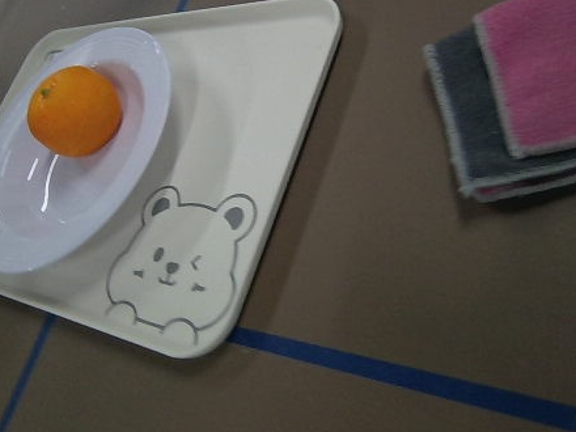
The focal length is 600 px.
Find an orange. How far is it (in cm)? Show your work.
Location: (75, 113)
Edges: (38, 86), (113, 136)
Size in pixels = sqrt((113 - 38)^2 + (136 - 86)^2) = 90 px
Real size: about 6.3 cm
Depth = focal length * real size / size in pixels = 600 * 6.3 / 90 = 42.0 cm
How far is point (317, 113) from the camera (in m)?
0.381
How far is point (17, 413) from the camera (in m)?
0.398
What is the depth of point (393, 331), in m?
0.303
